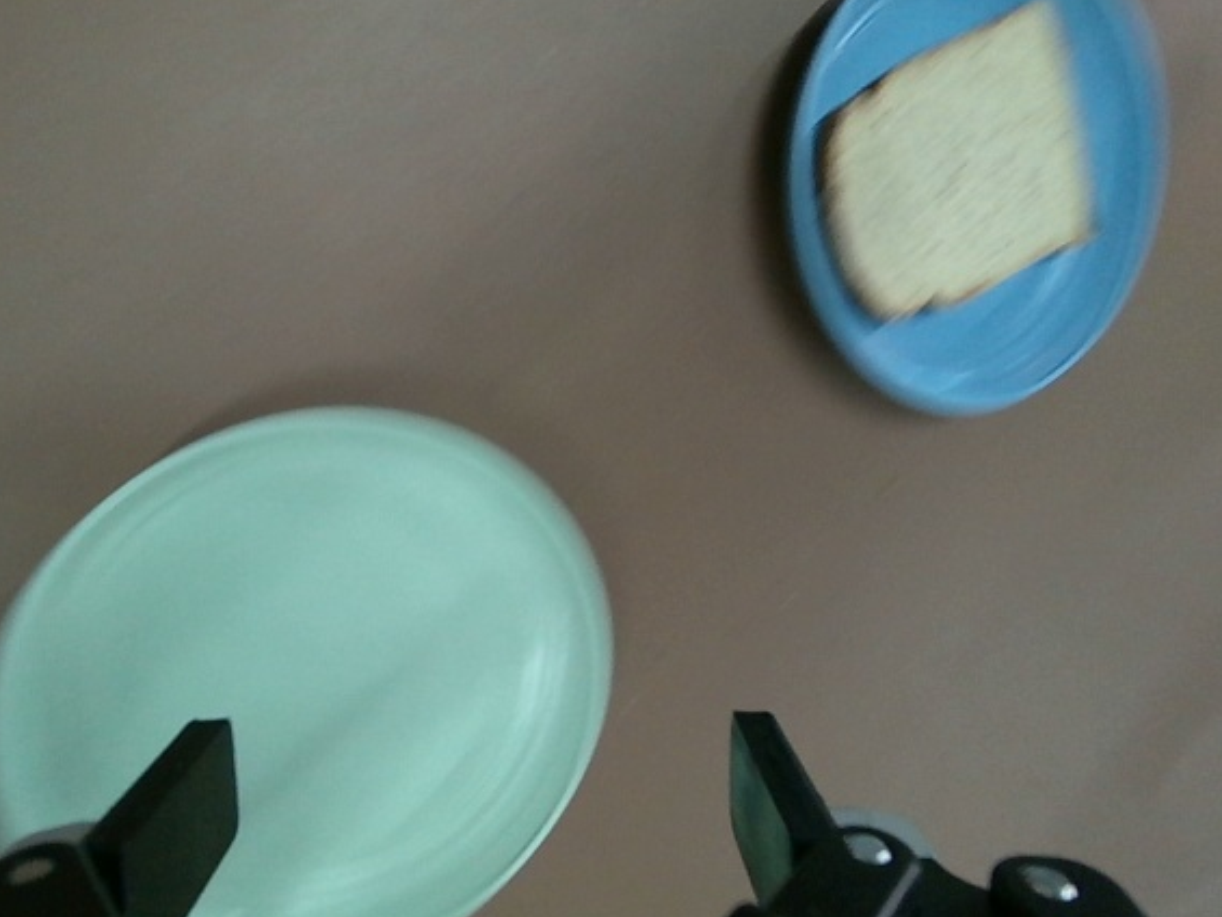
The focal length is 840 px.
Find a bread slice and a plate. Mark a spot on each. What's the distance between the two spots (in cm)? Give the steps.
Bread slice: at (954, 161), depth ≈ 34.4 cm
Plate: at (353, 582), depth ≈ 29.7 cm
Gap in the image plane ≈ 28.9 cm
Depth gap = 34.4 - 29.7 = 4.7 cm
Straight-line distance = √(gap in the image plane² + depth gap²) = √(28.9² + 4.7²) = 29.3 cm
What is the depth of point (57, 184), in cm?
25.5
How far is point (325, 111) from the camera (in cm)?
28.0
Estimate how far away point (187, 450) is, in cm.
26.3
